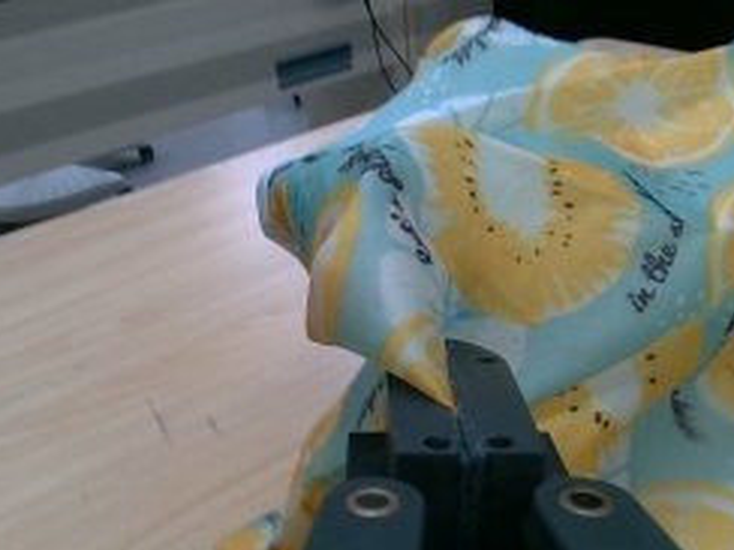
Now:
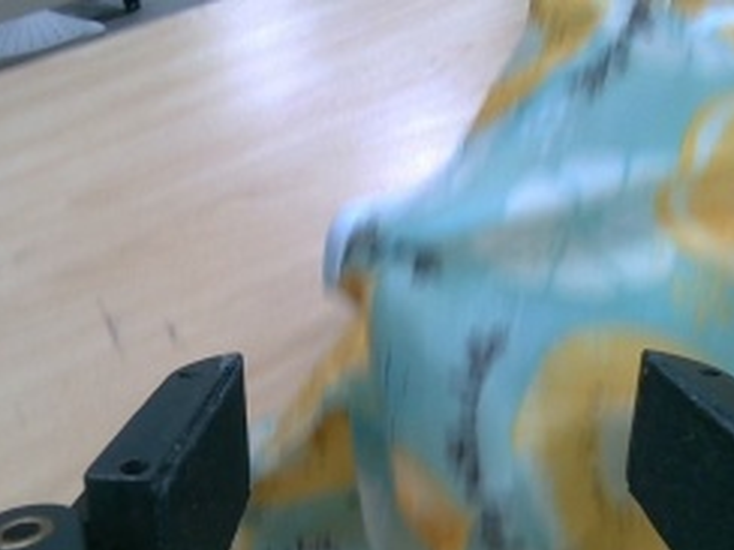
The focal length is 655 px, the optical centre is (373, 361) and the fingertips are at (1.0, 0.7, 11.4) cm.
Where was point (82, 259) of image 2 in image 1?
[132, 367]
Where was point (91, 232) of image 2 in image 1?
[139, 345]
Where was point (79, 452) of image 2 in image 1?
[138, 523]
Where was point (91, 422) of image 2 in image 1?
[147, 499]
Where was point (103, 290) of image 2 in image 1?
[151, 391]
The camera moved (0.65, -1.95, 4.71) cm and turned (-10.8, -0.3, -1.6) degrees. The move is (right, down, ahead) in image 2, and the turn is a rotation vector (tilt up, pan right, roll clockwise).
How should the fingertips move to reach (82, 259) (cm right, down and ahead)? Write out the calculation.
Same point in image 1: (132, 367)
Lens distortion: small
Corrected for the turn = (132, 367) rotated by (10.8, 0.3, 1.6) degrees = (133, 236)
Disparity in x = 133 - 82 = 51 px
Pixels from centre = 133 - 373 = -240 px
Depth = (focal length × move right - pixels from centre × move ahead) / disparity = (655 × 0.65 - (-240) × 4.71) / 51 = (425.75 - (-1130.4)) / 51 = 1556.15 / 51 = 30.5 cm
Right of the camera = (x - centre x) × depth / focal length = (82 - 373) × 30.5 / 655 = -13.6 cm
Down from the camera = (y - centre y) × depth / focal length = (259 - 361) × 30.5 / 655 = -4.7 cm
From the fingertips = (right, down, depth) - fingertips = (-13.6, -4.7, 30.5) - (1.0, 0.7, 11.4) = (-14.6, -5.4, 19.1) cm
Between the fingers? no
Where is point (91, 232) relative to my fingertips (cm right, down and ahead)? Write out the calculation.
Same point in image 1: (139, 345)
Lens distortion: small
Corrected for the turn = (139, 345) rotated by (10.8, 0.3, 1.6) degrees = (140, 213)
Disparity in x = 140 - 91 = 49 px
Pixels from centre = 140 - 373 = -233 px
Depth = (focal length × move right - pixels from centre × move ahead) / disparity = (655 × 0.65 - (-233) × 4.71) / 49 = (425.75 - (-1097.43)) / 49 = 1523.18 / 49 = 31.1 cm
Right of the camera = (x - centre x) × depth / focal length = (91 - 373) × 31.1 / 655 = -13.4 cm
Down from the camera = (y - centre y) × depth / focal length = (232 - 361) × 31.1 / 655 = -6.1 cm
From the fingertips = (right, down, depth) - fingertips = (-13.4, -6.1, 31.1) - (1.0, 0.7, 11.4) = (-14.4, -6.8, 19.7) cm
Between the fingers? no
